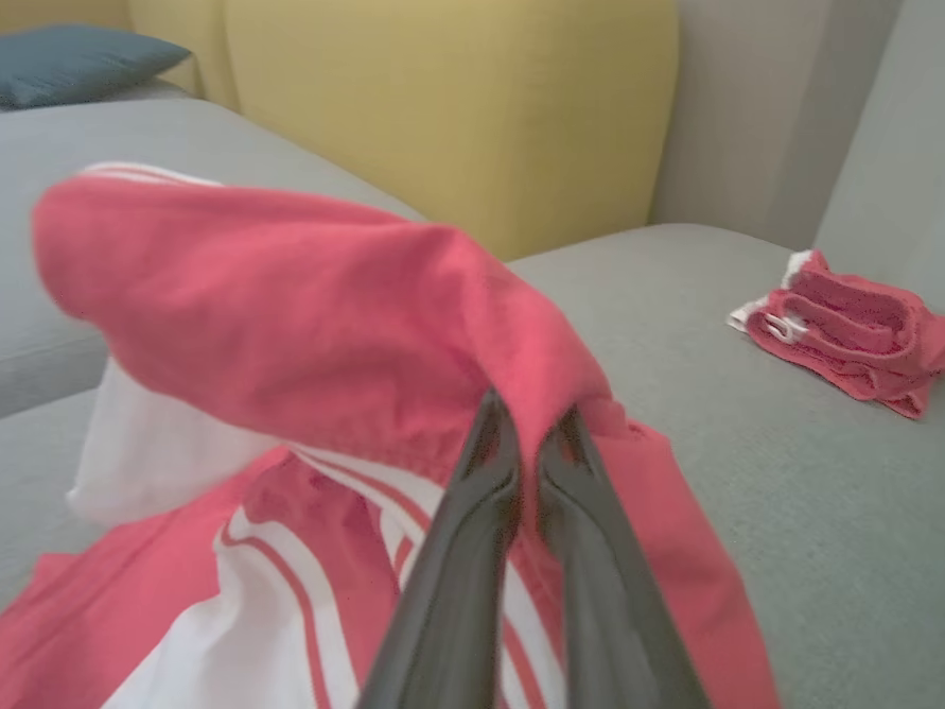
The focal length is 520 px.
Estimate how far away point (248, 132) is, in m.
1.011
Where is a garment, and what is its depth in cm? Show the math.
Location: (839, 324)
Endpoints: (828, 380), (880, 283)
Size in the image = sqrt((880 - 828)^2 + (380 - 283)^2) = 110 px
Actual size: about 8.0 cm
Depth = focal length * actual size / size in the image = 520 * 8.0 / 110 = 37.8 cm
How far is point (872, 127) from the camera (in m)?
0.770
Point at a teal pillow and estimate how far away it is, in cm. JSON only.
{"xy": [56, 64], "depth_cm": 114.3}
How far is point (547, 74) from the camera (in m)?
0.590
